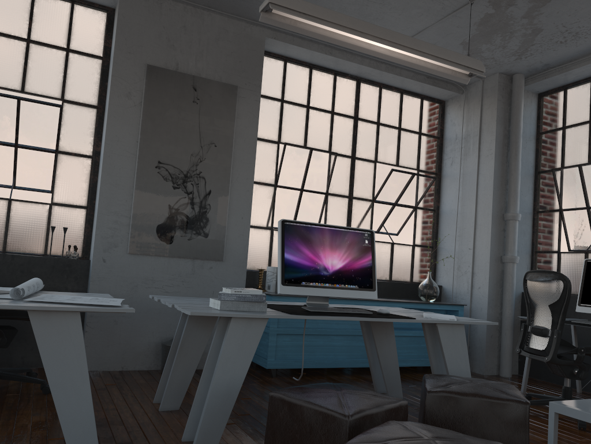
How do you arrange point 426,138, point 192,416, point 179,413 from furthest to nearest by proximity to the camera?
point 426,138, point 179,413, point 192,416

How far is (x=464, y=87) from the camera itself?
19.9ft

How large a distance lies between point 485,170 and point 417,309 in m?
1.72

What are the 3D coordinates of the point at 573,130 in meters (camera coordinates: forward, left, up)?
(5.45, -2.97, 1.12)

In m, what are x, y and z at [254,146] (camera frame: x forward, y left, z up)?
(4.87, 0.39, 0.85)

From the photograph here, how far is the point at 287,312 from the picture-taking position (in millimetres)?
2839

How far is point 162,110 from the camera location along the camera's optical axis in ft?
14.7

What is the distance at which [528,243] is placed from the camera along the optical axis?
5728 millimetres

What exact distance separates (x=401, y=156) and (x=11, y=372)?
4503 mm

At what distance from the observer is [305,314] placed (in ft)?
9.19

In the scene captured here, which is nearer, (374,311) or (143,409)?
(143,409)

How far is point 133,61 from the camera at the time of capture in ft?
14.4

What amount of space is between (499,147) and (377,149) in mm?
1313

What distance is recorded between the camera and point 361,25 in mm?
3540

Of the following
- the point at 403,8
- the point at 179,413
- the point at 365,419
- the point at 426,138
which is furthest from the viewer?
the point at 426,138

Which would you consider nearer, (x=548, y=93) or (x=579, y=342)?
(x=579, y=342)

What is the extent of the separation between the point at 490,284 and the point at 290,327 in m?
2.33

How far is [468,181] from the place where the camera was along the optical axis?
5.85m

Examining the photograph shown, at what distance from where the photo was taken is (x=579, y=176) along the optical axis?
5.21m

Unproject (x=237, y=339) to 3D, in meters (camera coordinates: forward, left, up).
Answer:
(2.64, 0.30, -0.53)

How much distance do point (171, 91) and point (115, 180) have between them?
3.05ft

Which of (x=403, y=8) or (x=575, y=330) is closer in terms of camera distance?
(x=403, y=8)

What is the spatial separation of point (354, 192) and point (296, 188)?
28.6 inches
